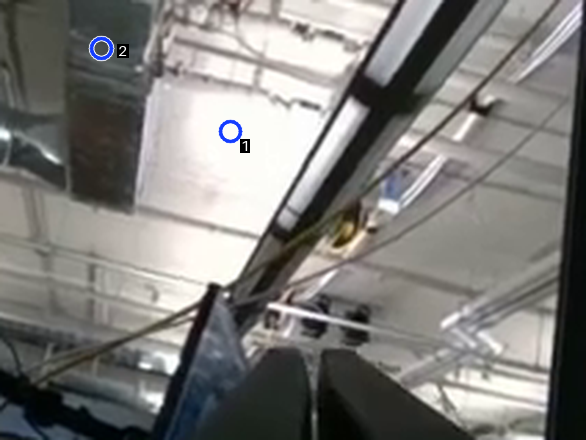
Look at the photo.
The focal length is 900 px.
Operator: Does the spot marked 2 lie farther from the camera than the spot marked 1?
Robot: No
